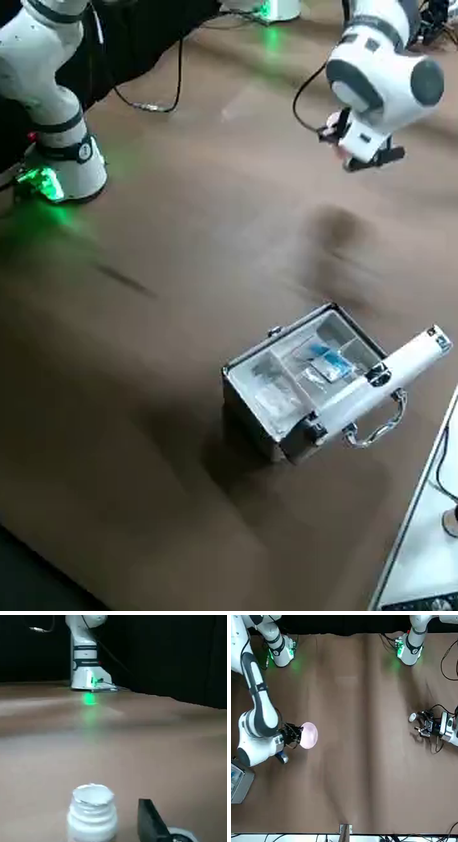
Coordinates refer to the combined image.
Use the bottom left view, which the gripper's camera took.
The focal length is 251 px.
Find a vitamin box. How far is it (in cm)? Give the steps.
Location: (92, 829)
Opposite edges: (68, 827), (116, 827)
Size in the image = 116 − 68 = 48 px
Real size ≈ 3.2 cm
Distance from the camera = focal length × real size ÷ size in the image = 251 × 3.2 ÷ 48 = 16.7 cm
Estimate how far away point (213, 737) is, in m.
0.46
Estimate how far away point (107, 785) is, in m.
0.29
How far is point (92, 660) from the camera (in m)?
1.17
